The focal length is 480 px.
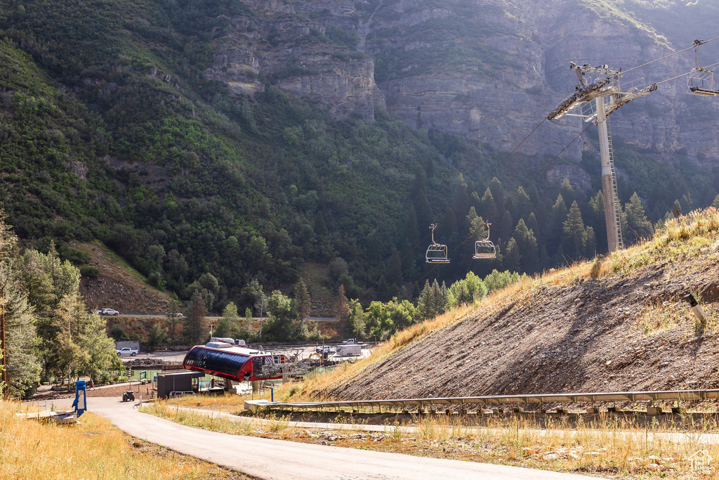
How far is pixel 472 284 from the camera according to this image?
2635 inches

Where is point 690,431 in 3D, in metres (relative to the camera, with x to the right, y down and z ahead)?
(4.81, 2.78, 7.05)

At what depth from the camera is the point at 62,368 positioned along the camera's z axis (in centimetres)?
3569

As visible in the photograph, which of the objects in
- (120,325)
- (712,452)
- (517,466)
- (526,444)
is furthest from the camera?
(120,325)

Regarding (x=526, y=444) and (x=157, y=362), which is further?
(x=157, y=362)

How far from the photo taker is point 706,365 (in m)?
8.47

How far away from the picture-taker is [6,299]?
74.6 feet

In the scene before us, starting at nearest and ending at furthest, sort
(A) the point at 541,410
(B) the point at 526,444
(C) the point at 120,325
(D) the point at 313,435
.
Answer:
(B) the point at 526,444 → (A) the point at 541,410 → (D) the point at 313,435 → (C) the point at 120,325

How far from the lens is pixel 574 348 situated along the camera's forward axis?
11.6 m

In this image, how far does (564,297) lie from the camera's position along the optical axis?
48.4ft

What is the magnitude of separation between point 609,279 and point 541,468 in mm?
9030

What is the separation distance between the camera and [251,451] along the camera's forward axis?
10352 mm

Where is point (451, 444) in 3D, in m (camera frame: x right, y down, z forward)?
(1.71, 3.79, 8.98)

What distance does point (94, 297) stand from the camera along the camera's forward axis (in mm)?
69688

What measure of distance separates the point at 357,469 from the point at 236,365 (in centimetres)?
3363

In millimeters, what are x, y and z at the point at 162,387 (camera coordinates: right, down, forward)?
(-14282, 10692, 35156)

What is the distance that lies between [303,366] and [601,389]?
3221 cm

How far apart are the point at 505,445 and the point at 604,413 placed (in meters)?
1.94

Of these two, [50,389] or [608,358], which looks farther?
[50,389]

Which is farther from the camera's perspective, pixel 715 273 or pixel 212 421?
pixel 212 421

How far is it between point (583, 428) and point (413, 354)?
33.8ft

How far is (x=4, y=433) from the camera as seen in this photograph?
9.65m

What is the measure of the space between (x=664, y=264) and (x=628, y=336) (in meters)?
3.26
